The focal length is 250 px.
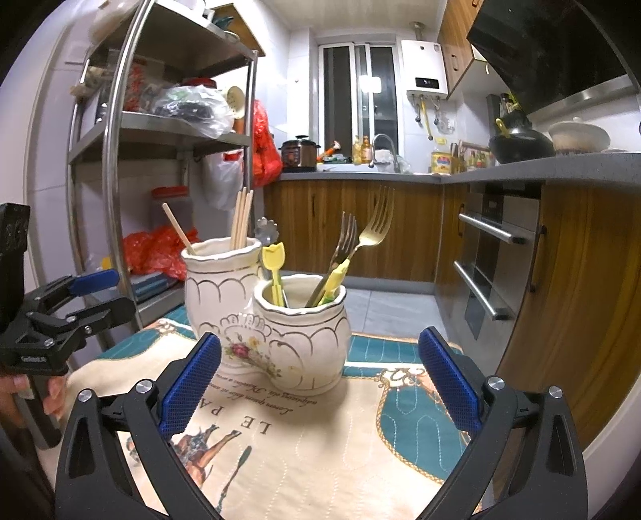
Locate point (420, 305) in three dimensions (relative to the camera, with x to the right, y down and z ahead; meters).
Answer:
(0.620, 0.253, 1.442)

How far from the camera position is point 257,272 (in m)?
0.230

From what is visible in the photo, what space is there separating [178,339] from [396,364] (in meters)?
0.279

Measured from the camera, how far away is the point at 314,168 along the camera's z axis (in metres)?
1.698

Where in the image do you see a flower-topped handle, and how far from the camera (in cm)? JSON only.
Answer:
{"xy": [267, 231], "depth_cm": 24.2}

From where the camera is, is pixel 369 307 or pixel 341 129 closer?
pixel 369 307

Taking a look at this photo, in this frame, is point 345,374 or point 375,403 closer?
point 375,403

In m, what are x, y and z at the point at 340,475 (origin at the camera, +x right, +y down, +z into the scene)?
(0.014, 0.152, 0.129)

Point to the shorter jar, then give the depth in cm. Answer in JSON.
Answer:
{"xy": [305, 344], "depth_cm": 18.6}

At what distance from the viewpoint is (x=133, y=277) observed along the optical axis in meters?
0.477

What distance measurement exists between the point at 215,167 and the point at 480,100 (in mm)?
1897

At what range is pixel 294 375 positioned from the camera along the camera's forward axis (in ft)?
0.632

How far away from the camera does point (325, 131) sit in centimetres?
204.4

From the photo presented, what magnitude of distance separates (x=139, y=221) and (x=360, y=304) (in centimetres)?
126.1

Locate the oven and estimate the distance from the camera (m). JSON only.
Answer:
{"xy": [497, 256], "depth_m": 0.609}

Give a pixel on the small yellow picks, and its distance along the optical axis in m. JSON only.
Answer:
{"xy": [275, 266], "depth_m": 0.235}

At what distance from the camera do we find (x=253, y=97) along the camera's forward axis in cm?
72.7

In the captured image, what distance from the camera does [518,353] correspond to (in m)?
0.416

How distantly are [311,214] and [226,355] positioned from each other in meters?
1.457

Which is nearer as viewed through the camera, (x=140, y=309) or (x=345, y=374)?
(x=345, y=374)

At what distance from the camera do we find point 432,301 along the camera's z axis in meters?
1.477
